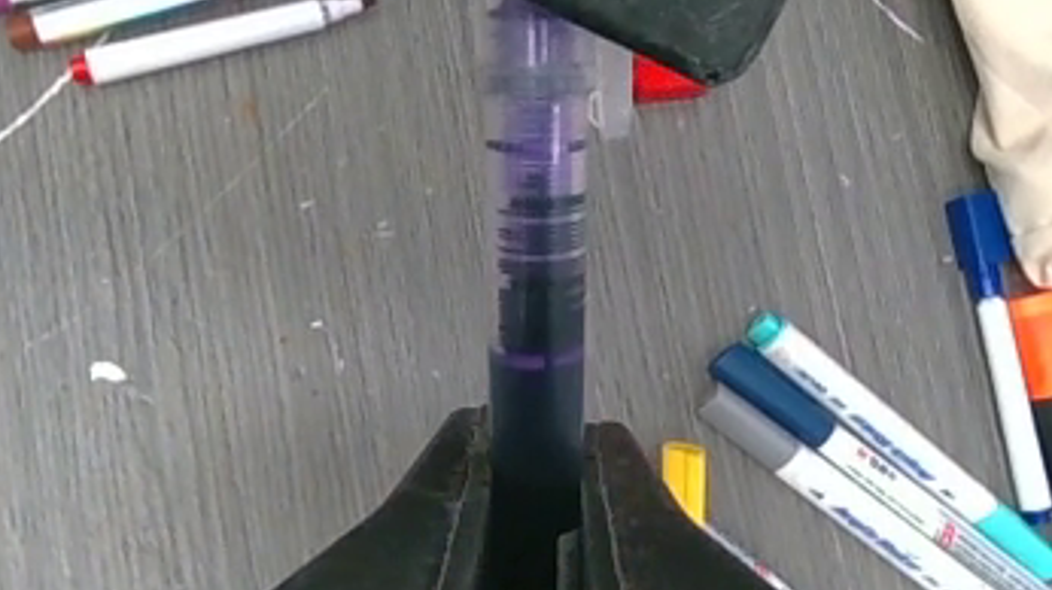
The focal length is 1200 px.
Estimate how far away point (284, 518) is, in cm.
32.6
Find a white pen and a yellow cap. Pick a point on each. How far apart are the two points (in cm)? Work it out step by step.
White pen: pixel (229, 34), depth ~ 33.8 cm
Yellow cap: pixel (688, 460), depth ~ 33.1 cm
Offset across the image ~ 17.6 cm
Depth offset = 33.8 - 33.1 = 0.7 cm
Total distance = sqrt(offset across the image**2 + depth offset**2) = sqrt(17.6**2 + 0.7**2) = 17.6 cm
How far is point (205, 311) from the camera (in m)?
0.33
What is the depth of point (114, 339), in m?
0.32
